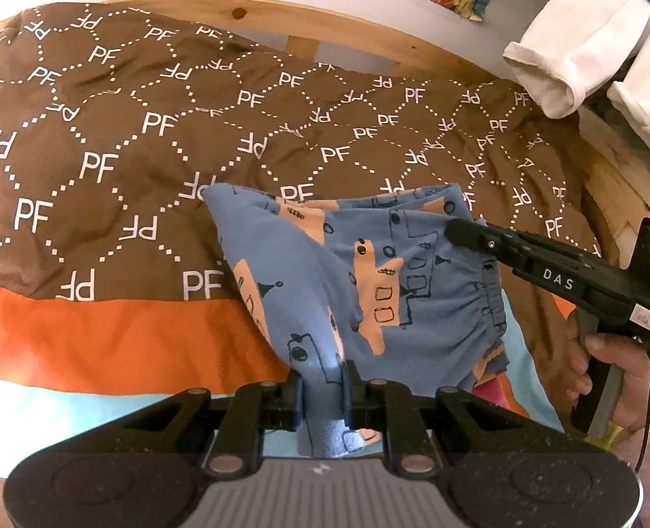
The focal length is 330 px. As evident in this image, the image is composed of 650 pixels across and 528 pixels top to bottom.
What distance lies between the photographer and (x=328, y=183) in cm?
32.0

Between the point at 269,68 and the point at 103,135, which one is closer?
the point at 103,135

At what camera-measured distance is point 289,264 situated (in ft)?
0.475

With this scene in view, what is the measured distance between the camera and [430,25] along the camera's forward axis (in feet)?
1.551

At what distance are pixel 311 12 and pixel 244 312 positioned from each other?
17.32 inches

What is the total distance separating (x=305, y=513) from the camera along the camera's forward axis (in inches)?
1.68

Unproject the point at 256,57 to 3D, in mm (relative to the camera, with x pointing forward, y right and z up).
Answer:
(372, -92, 282)

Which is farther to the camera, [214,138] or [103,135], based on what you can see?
[214,138]

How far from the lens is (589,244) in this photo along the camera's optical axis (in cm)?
34.8

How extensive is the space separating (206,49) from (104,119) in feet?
0.580

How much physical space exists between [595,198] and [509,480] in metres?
0.669

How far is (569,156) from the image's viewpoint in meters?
0.432

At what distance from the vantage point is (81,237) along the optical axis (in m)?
0.205

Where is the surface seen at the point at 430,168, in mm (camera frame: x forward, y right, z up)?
(368, 126, 117)

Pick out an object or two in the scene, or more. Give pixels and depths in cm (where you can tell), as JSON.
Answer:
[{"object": "orange band", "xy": [112, 333]}, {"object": "blue pants", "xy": [363, 266]}, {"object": "brown bedspread", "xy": [99, 169], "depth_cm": 21.7}]

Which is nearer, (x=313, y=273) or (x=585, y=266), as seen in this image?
(x=313, y=273)

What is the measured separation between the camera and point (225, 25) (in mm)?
360

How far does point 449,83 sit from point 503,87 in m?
0.100
